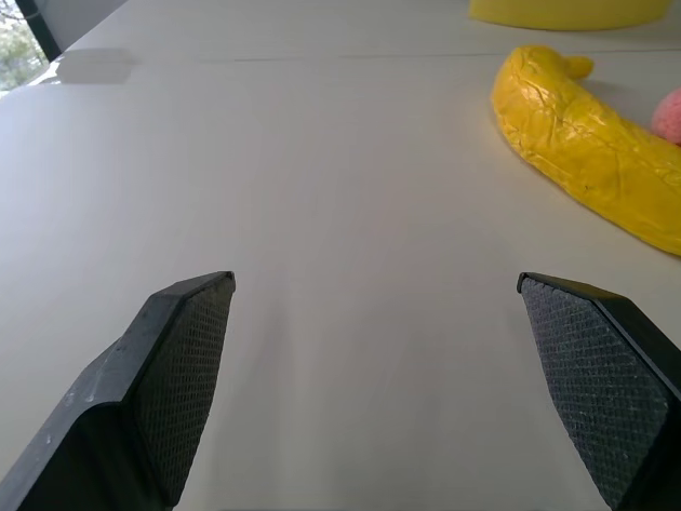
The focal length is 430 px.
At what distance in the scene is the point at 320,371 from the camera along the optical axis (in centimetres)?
11.8

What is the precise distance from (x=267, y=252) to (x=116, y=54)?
26.0 cm

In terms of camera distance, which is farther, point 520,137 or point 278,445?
point 520,137

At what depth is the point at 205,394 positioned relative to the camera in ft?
0.27

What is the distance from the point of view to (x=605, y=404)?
70 mm

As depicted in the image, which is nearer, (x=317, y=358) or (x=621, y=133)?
(x=317, y=358)

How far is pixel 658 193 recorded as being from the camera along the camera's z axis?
0.496 feet

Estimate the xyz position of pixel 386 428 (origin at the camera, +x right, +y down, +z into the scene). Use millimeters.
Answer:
(11, 43, 106)

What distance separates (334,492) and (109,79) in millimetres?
294

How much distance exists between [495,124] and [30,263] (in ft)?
0.70

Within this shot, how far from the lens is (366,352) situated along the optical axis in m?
0.12

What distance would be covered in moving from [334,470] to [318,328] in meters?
0.04

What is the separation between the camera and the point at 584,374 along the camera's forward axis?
7.6 centimetres

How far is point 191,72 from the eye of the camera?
11.02 inches

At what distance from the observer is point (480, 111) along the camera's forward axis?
22.5 cm

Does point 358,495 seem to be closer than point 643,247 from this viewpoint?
Yes

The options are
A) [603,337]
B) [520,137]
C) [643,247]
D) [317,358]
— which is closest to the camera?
[603,337]

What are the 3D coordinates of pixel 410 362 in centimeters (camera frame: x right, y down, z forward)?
(1.9, 3.0, 11.8)

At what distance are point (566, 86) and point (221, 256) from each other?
0.535 ft

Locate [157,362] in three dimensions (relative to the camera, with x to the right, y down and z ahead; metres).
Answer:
(-0.027, 0.016, 0.063)

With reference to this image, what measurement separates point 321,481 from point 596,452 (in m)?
0.06

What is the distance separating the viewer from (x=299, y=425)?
108 millimetres

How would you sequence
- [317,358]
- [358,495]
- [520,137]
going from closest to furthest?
[358,495] < [317,358] < [520,137]
